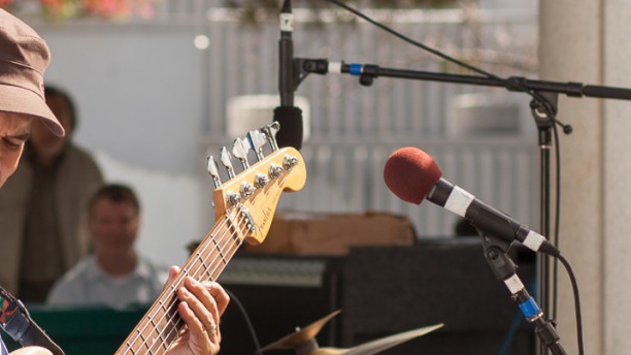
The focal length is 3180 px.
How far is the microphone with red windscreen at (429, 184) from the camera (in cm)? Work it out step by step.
Endpoints: (402, 148), (555, 256)
Physical span: about 34.6 cm
Span in the image = sqrt((555 - 402)^2 + (256 - 148)^2) = 187 px
Depth = focal length * physical span / span in the image = 3180 * 34.6 / 187 = 588.4 cm
